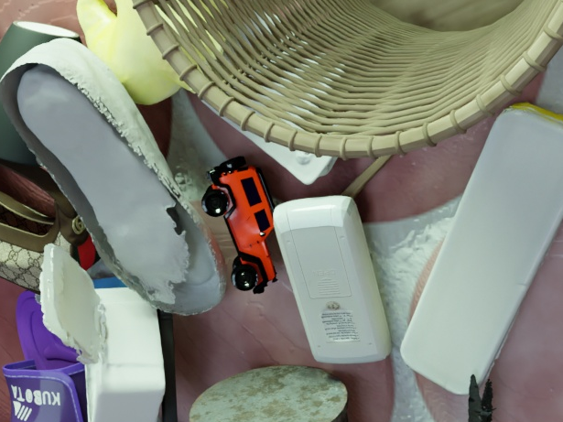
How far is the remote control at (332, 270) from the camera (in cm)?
61.2
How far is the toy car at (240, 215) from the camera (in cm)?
62.7
